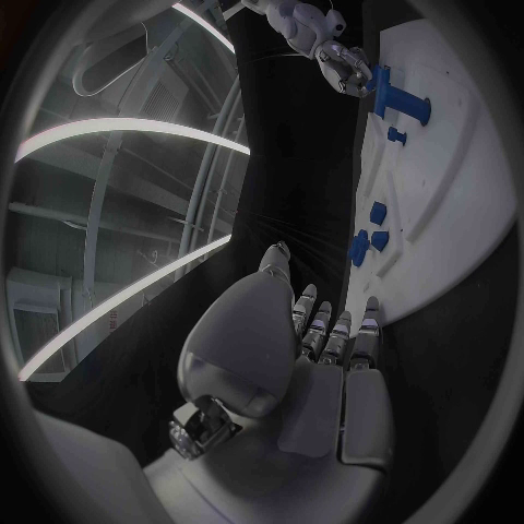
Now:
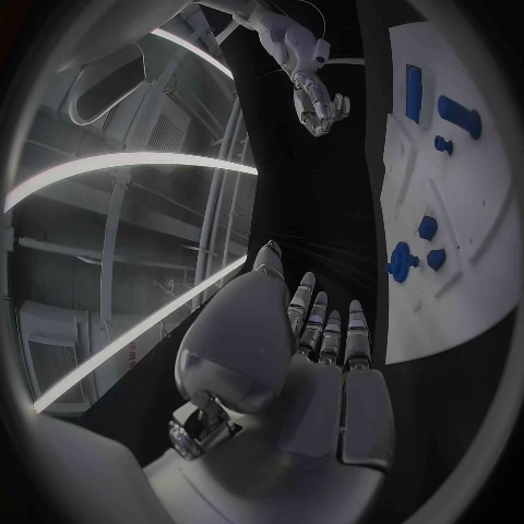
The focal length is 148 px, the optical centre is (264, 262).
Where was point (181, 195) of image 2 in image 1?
[172, 166]
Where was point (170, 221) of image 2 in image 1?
[159, 190]
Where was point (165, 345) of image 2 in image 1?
[145, 312]
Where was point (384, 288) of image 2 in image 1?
[347, 273]
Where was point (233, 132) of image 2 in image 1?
[230, 109]
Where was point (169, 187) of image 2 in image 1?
[160, 156]
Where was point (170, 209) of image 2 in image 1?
[160, 178]
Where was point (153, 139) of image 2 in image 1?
[148, 106]
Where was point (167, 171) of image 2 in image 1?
[159, 140]
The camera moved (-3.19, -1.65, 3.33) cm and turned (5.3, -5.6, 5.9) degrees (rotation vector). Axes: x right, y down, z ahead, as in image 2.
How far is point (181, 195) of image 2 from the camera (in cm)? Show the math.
Same point in image 1: (172, 166)
Lens distortion: too large to triangulate
Depth ≈ 220.6 cm
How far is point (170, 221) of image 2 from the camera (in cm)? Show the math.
Same point in image 1: (159, 190)
Lens distortion: too large to triangulate
Depth ≈ 192.2 cm
